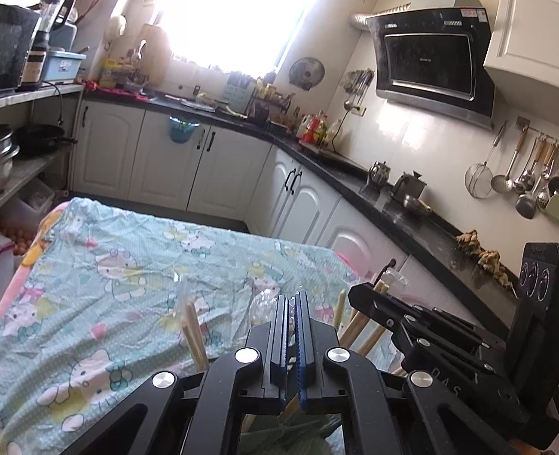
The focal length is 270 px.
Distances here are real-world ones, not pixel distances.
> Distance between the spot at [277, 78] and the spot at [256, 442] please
223.5 centimeters or so.
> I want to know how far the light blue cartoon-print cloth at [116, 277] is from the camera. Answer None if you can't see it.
Roughly 37.8 centimeters.
